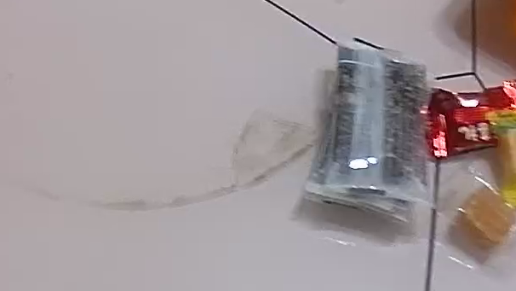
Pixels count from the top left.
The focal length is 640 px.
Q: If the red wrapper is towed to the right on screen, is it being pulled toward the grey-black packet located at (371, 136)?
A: no
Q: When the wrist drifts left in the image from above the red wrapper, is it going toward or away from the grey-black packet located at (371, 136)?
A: toward
